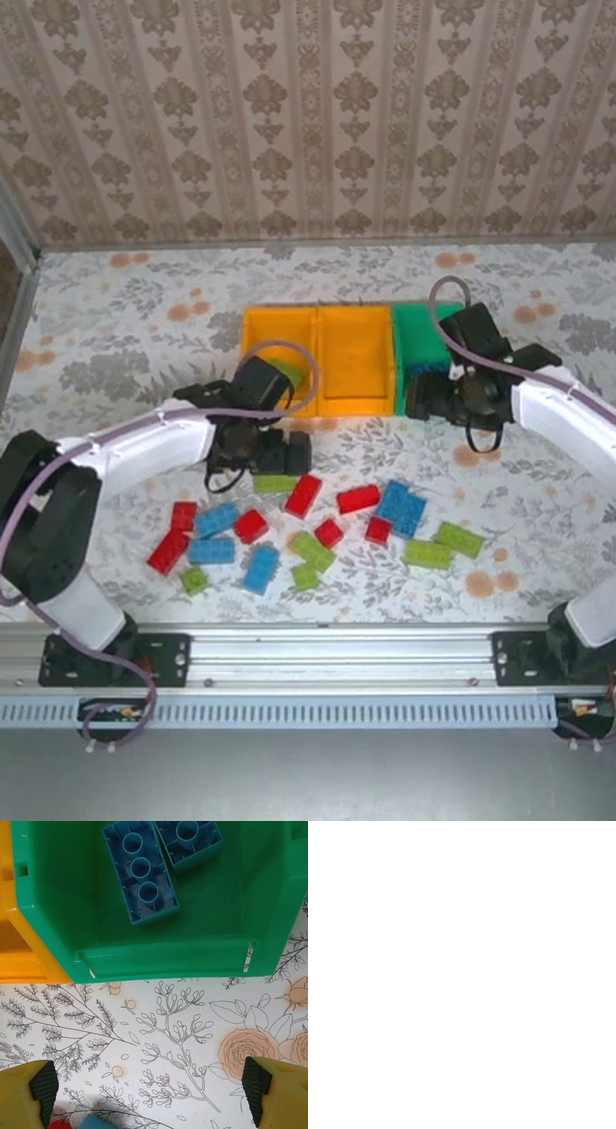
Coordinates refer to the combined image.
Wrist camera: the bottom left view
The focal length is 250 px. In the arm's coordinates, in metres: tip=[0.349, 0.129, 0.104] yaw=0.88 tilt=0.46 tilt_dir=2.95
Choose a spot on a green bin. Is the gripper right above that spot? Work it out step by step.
Green bin: at (151, 958)
Going straight down, the gripper lands at: (177, 1019)
Error right in the picture: about -0.008 m
Error up in the picture: about 0.043 m
Picture right, in the arm's axes = (cos(yaw), sin(yaw)) = (cos(0.88), sin(0.88)) = (0.637, 0.771)
Picture up, in the arm's axes = (-sin(yaw), cos(yaw)) = (-0.771, 0.637)
Move = error right * picture right + error up * picture up = -0.008 * (0.637, 0.771) + 0.043 * (-0.771, 0.637) = (-0.038, 0.021) m
Goal = tip + move = (0.349, 0.129) + (-0.038, 0.021) = (0.311, 0.150) m
Distance to move = sqrt((-0.038)^2 + 0.021^2) = 0.043 m
Lined up (within 0.02 m)? 0.043 >= 0.02, so no
